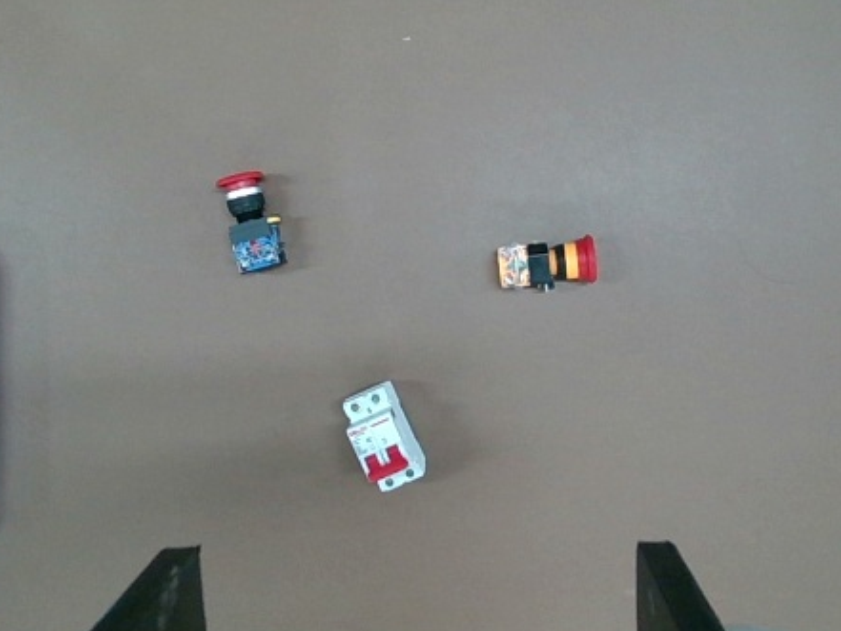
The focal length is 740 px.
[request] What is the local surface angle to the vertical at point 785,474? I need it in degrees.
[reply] 90
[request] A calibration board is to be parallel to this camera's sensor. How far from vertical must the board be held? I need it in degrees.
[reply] 83
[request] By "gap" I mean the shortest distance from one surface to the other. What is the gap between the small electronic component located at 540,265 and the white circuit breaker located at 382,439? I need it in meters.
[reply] 0.12
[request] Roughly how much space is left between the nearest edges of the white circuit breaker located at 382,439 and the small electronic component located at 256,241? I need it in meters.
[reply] 0.12
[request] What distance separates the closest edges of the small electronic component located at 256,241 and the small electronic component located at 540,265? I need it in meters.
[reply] 0.17
